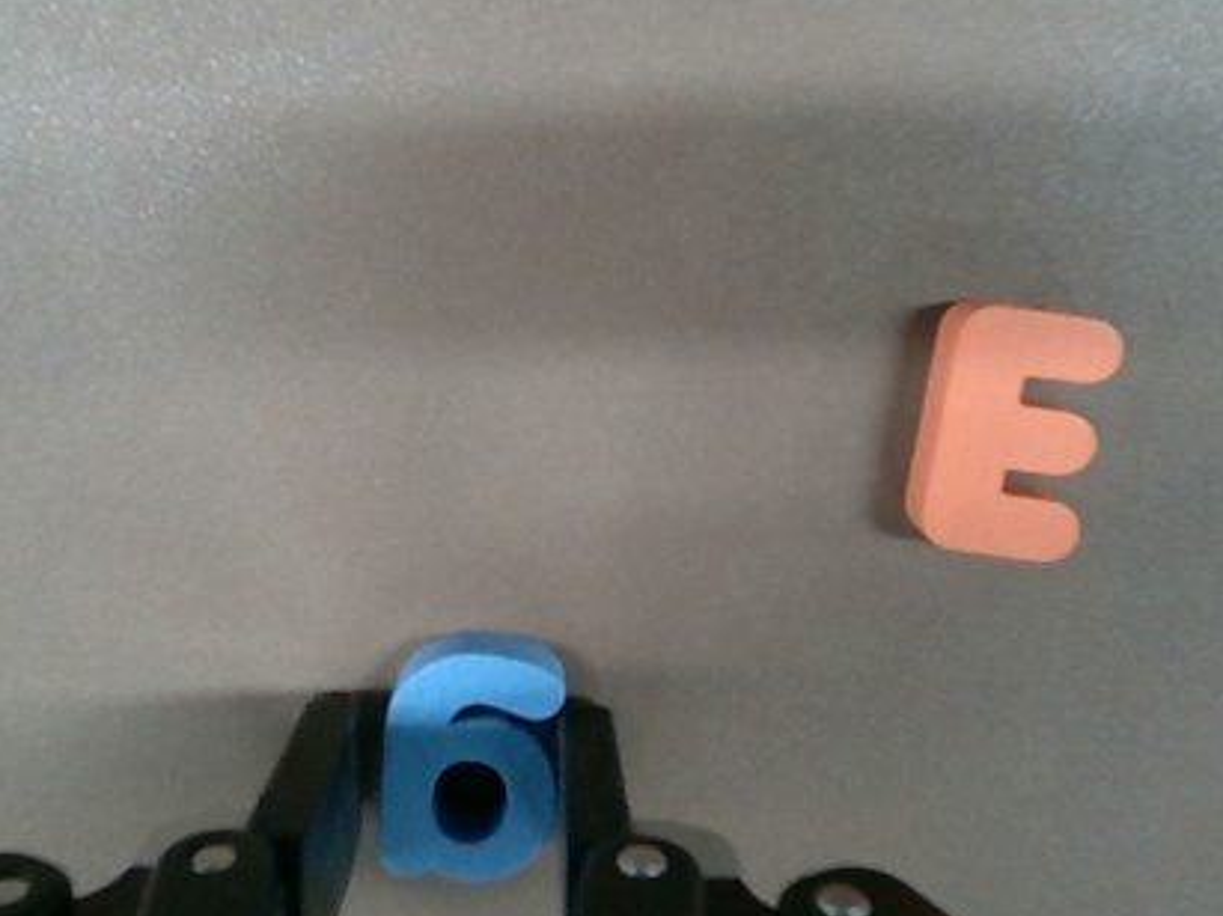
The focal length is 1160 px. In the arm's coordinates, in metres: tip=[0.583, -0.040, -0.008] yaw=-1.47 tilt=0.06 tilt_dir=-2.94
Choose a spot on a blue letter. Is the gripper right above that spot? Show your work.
Blue letter: at (468, 750)
Going straight down, the gripper lands at: (454, 805)
Gap right in the picture ≈ 0.003 m
Gap up in the picture ≈ 0.015 m
Picture right, in the arm's axes = (cos(yaw), sin(yaw)) = (cos(-1.47), sin(-1.47)) = (0.101, -0.995)
Picture up, in the arm's axes = (-sin(yaw), cos(yaw)) = (0.995, 0.101)
Move = gap right · picture right + gap up · picture up = 0.003 · (0.101, -0.995) + 0.015 · (0.995, 0.101) = (0.015, -0.001) m
Target = tip + move = (0.583, -0.040) + (0.015, -0.001) = (0.598, -0.041) m
Distance to move = √(0.015² + (-0.001)²) = 0.015 m
Lined up (within 0.02 m)? 0.015 < 0.02, so yes
